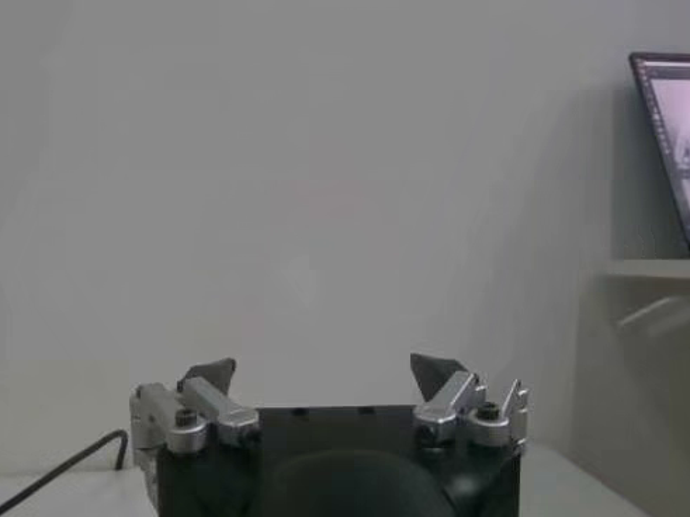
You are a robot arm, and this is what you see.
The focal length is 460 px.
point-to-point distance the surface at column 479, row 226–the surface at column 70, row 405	51 cm
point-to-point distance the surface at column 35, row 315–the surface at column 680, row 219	70 cm
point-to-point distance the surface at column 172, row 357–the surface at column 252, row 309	10 cm
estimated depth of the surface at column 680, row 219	51 cm
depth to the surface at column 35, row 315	48 cm
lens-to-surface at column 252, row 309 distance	52 cm
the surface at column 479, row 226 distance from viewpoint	56 cm
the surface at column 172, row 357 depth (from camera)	50 cm
